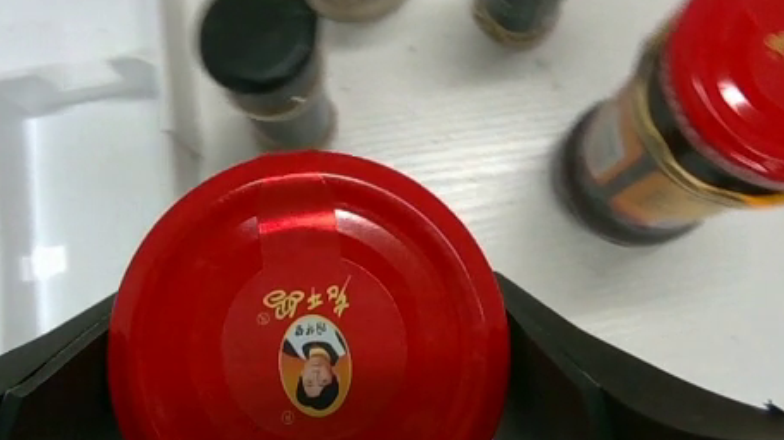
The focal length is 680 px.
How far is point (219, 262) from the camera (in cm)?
11.4
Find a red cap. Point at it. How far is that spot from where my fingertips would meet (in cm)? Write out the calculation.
Where the fingertips would meet: pixel (319, 291), depth ≈ 14.9 cm
Red cap: pixel (310, 353), depth ≈ 11.0 cm
Forward = object depth - fingertip depth = 11.0 - 14.9 = -3.9 cm
Right of the fingertips ≈ 0.0 cm
Down from the fingertips ≈ 0.5 cm
Straight-line distance = sqrt(forward^2 + right^2 + down^2) = sqrt((-3.9)^2 + 0.0^2 + 0.5^2) = 3.9 cm
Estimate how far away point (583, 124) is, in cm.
27.4
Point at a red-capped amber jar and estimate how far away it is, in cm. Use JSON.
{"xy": [753, 103], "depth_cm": 17.2}
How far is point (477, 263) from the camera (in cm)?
11.3
